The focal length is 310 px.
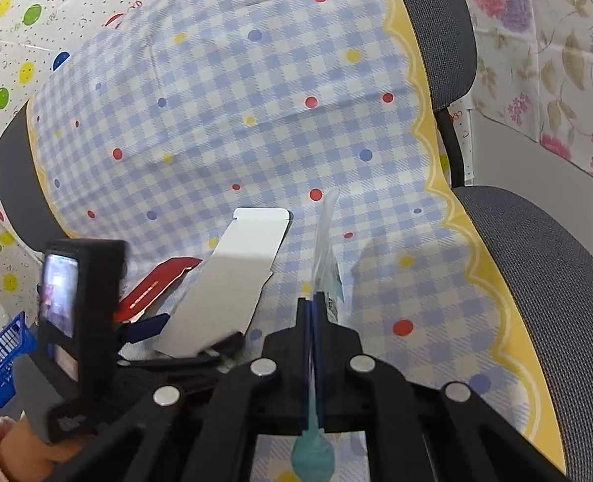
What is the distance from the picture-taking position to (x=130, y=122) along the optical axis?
31.5cm

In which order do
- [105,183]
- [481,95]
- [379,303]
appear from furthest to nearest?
[481,95] → [105,183] → [379,303]

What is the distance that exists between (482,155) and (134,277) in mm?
728

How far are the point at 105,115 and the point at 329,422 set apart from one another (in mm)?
405

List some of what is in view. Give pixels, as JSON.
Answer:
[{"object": "mango snack wrapper", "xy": [324, 246]}]

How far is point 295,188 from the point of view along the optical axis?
36.5 centimetres

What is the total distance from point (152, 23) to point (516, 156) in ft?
2.107

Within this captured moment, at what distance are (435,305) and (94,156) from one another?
42.8cm

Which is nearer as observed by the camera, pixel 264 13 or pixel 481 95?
pixel 264 13

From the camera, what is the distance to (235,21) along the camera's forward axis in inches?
10.50

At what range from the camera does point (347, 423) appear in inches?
2.67

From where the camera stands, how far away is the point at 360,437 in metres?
0.155

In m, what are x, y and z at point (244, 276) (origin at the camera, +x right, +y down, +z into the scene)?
(-0.054, 0.037, 0.313)

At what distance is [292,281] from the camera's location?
0.288m

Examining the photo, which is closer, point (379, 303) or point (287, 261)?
point (379, 303)

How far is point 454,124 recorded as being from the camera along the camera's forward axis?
0.576 metres

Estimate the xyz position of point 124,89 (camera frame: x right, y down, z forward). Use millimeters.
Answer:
(-212, -183, 297)

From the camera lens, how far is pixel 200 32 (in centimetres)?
27.3
